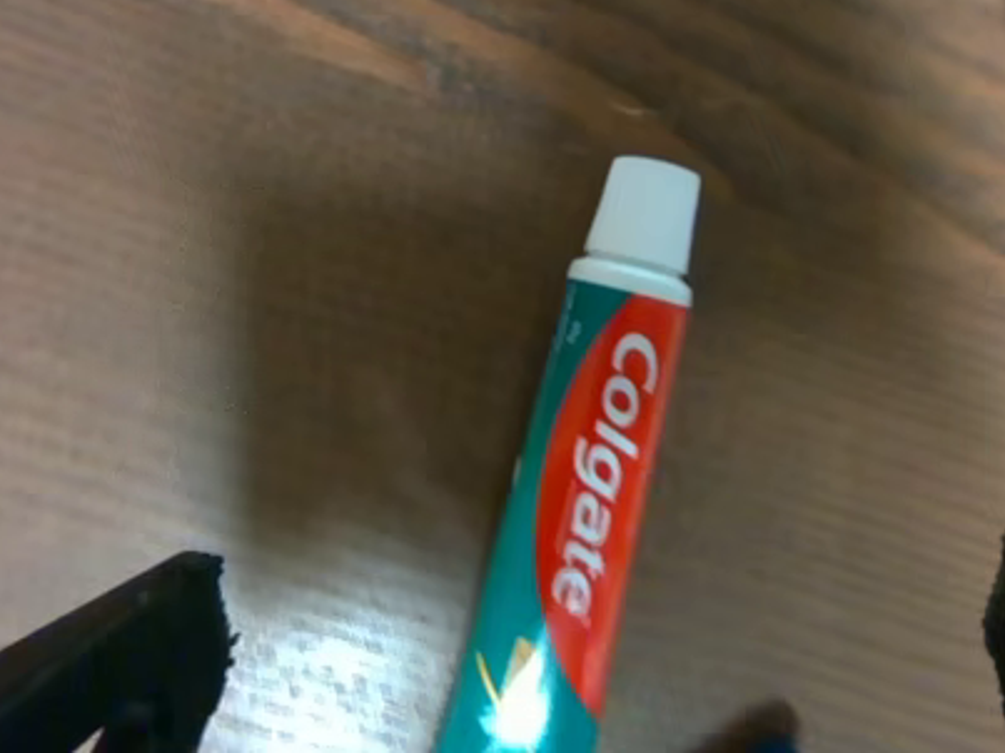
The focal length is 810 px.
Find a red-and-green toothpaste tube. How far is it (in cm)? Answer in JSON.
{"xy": [532, 669], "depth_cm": 13.2}
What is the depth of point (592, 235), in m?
0.140
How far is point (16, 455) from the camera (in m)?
0.139
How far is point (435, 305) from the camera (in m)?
0.150
